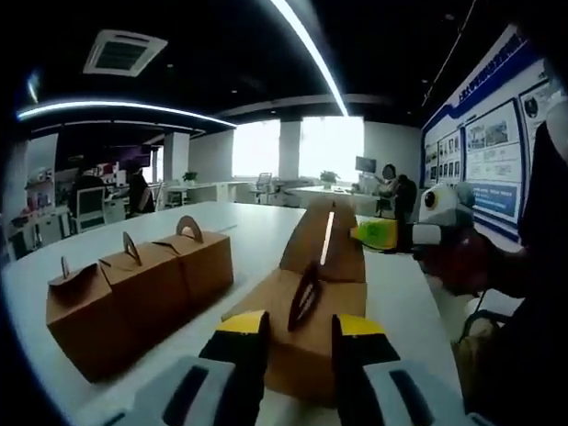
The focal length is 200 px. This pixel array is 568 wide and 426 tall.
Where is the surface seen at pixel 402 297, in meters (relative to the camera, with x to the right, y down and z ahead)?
(0.194, 0.136, 0.254)

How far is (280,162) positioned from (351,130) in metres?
1.916

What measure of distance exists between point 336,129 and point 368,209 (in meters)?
2.695

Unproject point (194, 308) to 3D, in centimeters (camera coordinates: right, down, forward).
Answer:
(-13.0, 13.1, 23.0)

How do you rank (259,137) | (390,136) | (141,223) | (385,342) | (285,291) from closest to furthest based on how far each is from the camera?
(385,342)
(285,291)
(141,223)
(390,136)
(259,137)

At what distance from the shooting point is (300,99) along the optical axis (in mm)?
3568

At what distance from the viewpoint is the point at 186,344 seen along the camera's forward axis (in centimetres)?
16.2

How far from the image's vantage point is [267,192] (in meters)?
4.597

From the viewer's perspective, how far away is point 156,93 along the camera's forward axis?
245.9 cm

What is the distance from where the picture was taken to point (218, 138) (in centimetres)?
534.0

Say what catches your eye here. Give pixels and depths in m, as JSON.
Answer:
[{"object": "brown paper box", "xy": [300, 353], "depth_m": 0.090}, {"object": "white table", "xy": [263, 234], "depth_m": 0.582}]

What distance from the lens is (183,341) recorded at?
0.166m

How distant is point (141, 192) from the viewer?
5.973ft

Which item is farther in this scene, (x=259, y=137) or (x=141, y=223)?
(x=259, y=137)

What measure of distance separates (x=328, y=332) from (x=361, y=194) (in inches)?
92.76

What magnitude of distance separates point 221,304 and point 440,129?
3.710m

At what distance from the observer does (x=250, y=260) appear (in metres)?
0.403

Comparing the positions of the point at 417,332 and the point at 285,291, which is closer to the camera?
the point at 285,291
